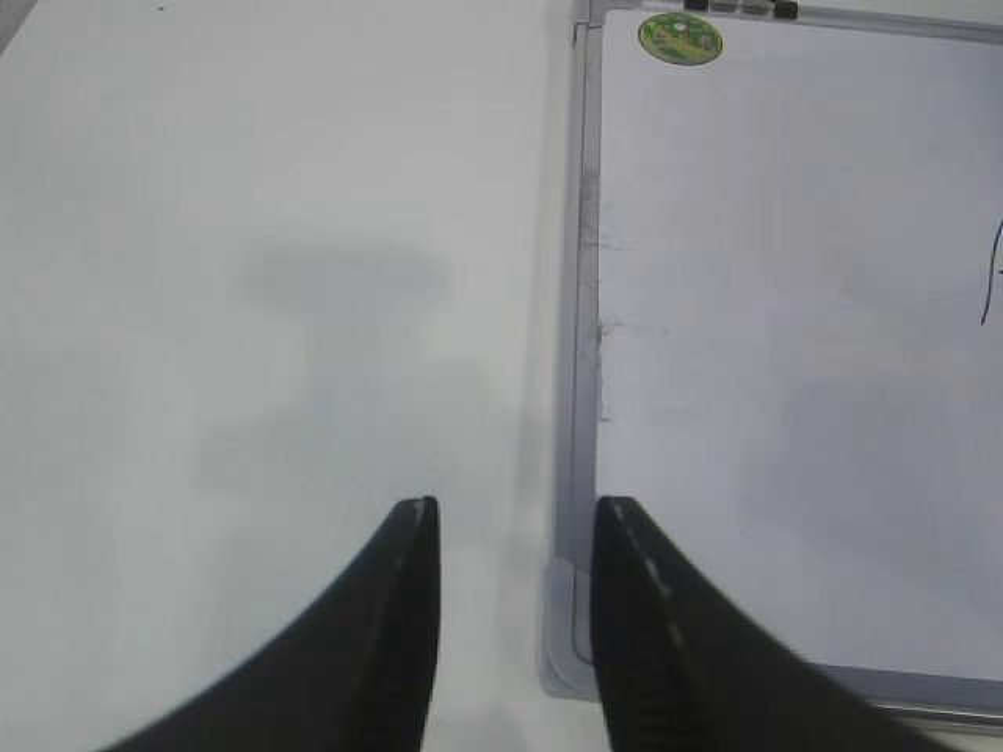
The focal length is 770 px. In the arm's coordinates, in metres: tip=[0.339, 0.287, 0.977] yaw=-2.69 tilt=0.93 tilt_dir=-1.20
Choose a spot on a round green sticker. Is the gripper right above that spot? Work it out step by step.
Round green sticker: pixel (677, 38)
Going straight down, the gripper lands at: (457, 701)
Error right in the picture ≈ 0.116 m
Error up in the picture ≈ 0.366 m
Picture right, in the arm's axes = (cos(yaw), sin(yaw)) = (cos(-2.69), sin(-2.69)) = (-0.900, -0.436)
Picture up, in the arm's axes = (-sin(yaw), cos(yaw)) = (0.436, -0.900)
Move = error right × picture right + error up × picture up = 0.116 × (-0.900, -0.436) + 0.366 × (0.436, -0.900) = (0.055, -0.380) m
Goal = tip + move = (0.339, 0.287) + (0.055, -0.380) = (0.394, -0.093) m
Distance to move = √(0.055² + (-0.380)²) = 0.384 m
Lined up (within 0.02 m)? 0.384 ≥ 0.02, so no
